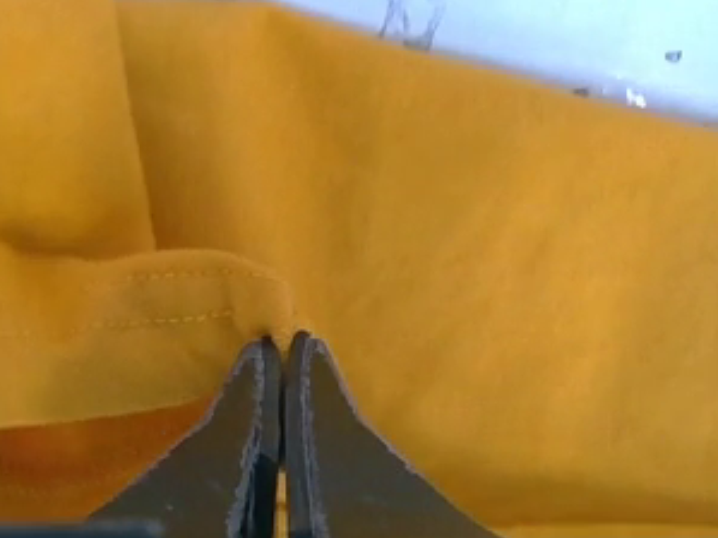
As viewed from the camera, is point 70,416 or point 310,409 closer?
point 310,409

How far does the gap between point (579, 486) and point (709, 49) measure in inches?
4.36

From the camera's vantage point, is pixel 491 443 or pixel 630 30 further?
pixel 491 443

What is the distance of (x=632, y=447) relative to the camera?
245 mm

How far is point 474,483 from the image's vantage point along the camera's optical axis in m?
0.232

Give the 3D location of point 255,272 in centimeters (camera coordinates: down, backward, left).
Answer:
(0.1, -17.3, 1.9)

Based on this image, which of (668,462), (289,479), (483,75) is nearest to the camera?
(289,479)

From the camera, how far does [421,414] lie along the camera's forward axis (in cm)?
21.9

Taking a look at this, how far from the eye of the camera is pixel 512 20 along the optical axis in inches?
7.67

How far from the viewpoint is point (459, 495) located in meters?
0.233

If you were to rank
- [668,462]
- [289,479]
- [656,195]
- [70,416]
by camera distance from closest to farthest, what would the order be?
[289,479] < [70,416] < [656,195] < [668,462]

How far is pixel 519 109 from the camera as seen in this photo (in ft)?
0.654

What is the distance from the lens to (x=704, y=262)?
227 mm

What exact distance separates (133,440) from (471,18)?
109 millimetres

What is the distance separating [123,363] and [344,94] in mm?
68

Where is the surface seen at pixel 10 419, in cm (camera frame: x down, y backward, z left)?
(2.7, -16.5, 6.2)

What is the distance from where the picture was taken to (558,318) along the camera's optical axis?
222 mm

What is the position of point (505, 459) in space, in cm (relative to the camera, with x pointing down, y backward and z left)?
(4.6, -23.3, -3.5)

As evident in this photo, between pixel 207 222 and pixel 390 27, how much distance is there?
0.174ft

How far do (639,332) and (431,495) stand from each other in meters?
0.154

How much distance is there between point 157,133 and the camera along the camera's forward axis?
0.174 metres

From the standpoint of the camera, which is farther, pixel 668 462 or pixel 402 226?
pixel 668 462
